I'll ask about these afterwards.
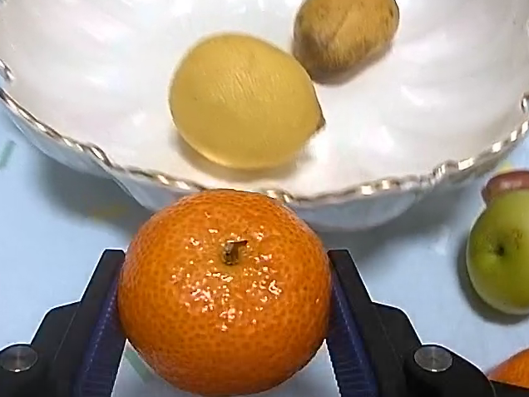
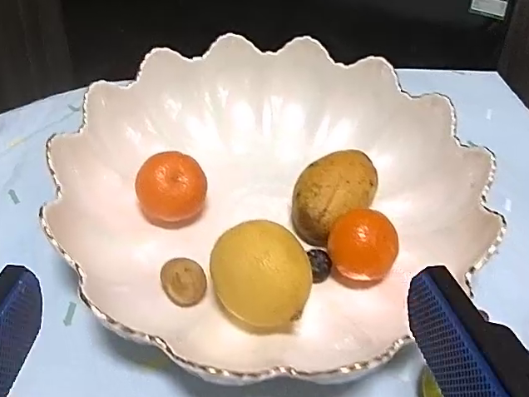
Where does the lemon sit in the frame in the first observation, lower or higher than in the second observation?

Higher

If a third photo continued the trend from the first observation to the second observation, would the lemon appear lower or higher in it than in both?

Lower

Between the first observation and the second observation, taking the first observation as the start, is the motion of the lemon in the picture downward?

Yes

